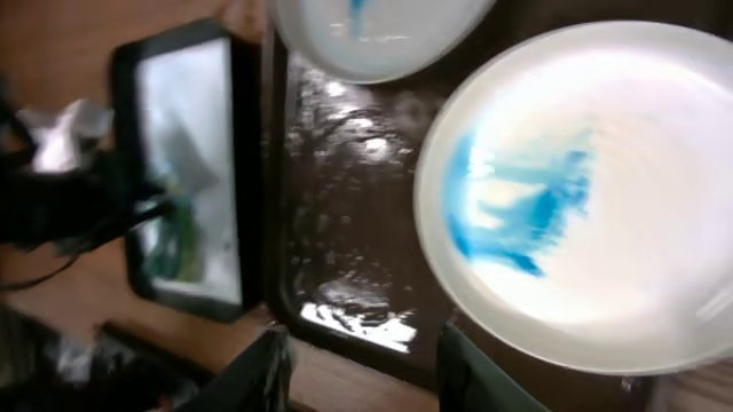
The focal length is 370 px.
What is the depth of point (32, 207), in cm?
27.1
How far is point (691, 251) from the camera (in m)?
0.196
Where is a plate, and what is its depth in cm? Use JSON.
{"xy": [574, 193], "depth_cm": 22.1}
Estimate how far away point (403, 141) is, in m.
0.275
